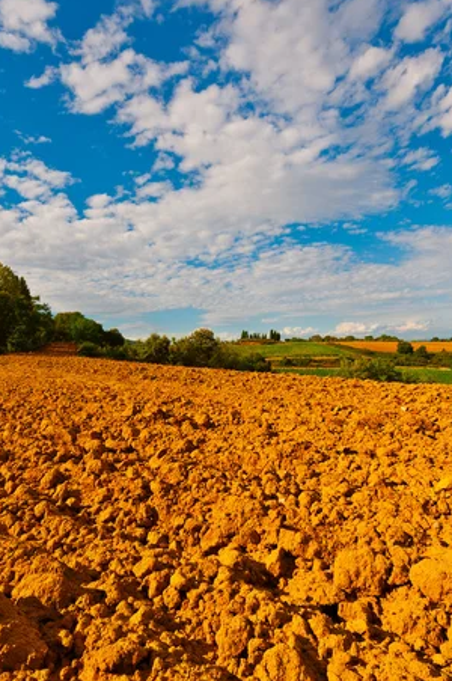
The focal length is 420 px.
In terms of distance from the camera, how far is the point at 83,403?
26.1ft

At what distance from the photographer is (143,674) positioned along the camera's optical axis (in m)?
2.26

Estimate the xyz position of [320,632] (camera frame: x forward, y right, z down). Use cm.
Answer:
(257, 60, 187)

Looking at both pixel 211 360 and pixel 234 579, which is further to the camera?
pixel 211 360

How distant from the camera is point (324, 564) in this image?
10.8ft

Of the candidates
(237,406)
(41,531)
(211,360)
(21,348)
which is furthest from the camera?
(211,360)

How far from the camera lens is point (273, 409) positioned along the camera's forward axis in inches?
284

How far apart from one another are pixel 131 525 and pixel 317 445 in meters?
2.53

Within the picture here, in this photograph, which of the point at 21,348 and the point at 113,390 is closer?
the point at 113,390

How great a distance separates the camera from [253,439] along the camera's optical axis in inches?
222

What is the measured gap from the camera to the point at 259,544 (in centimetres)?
354

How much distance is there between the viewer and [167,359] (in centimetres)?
2949

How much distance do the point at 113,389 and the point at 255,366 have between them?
25793 mm

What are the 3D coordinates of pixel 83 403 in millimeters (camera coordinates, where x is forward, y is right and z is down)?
(7964, -2743, 1233)

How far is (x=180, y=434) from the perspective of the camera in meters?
5.97

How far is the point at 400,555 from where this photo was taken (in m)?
3.13

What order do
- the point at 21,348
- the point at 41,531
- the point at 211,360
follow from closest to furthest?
1. the point at 41,531
2. the point at 21,348
3. the point at 211,360

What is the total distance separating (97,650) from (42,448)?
12.2 feet

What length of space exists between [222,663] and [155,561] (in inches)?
39.8

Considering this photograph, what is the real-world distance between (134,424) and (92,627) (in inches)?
156

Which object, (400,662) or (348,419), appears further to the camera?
(348,419)

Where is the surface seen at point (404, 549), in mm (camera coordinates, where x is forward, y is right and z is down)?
(3229, 1390, 1640)

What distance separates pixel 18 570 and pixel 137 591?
979 mm
